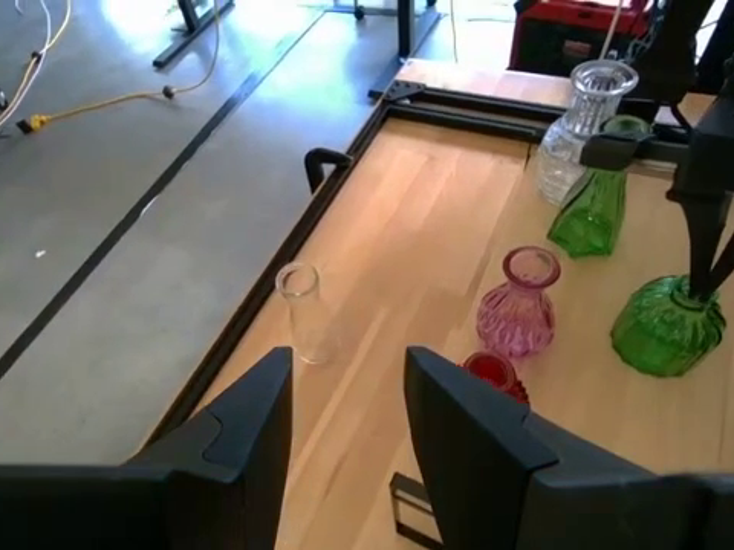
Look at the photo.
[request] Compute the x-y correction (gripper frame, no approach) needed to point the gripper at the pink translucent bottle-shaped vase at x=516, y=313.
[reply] 15.3 centimeters right / 9.8 centimeters down
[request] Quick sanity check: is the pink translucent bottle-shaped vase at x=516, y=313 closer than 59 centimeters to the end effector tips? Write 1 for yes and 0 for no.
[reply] 1
